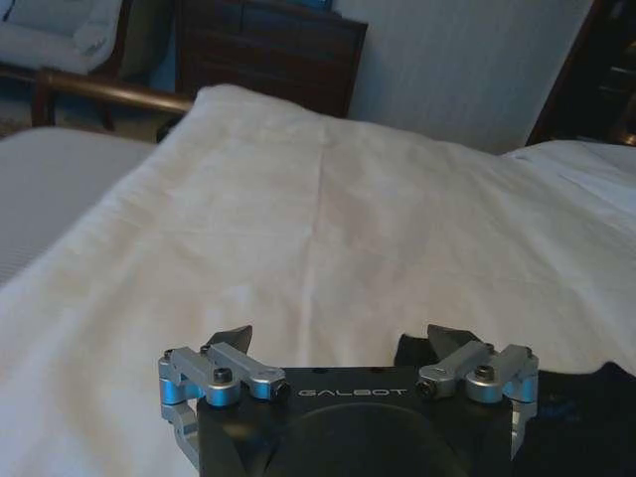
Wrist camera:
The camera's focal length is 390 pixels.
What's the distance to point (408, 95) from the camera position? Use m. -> Estimated at 3.047 metres.
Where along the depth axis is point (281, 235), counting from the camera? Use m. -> 0.506 metres, roughly.
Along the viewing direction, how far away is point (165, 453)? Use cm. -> I'd say 25.0 centimetres.
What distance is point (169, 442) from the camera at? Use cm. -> Maybe 25.6 centimetres.
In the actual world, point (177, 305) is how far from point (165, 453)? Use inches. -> 5.8 inches or so.
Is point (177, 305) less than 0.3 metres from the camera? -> No.
